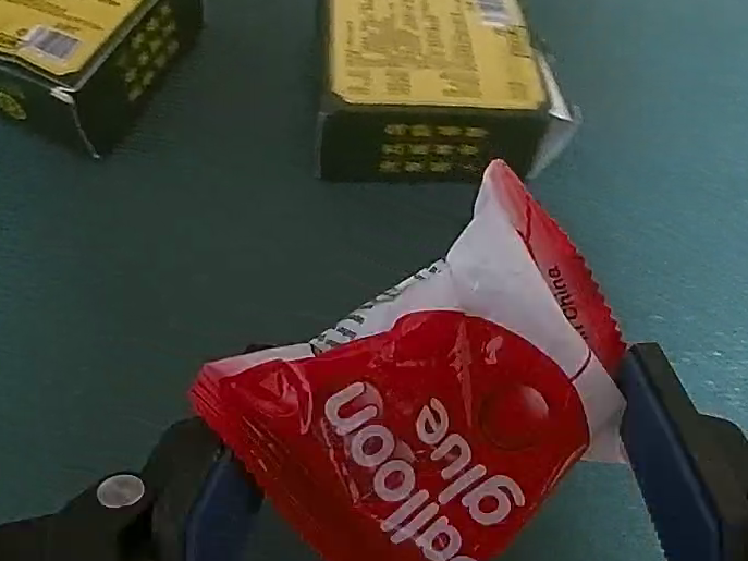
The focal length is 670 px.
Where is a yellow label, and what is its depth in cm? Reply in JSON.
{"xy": [408, 38], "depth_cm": 19.2}
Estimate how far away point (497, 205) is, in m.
0.112
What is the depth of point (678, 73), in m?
0.271
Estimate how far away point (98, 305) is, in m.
0.157
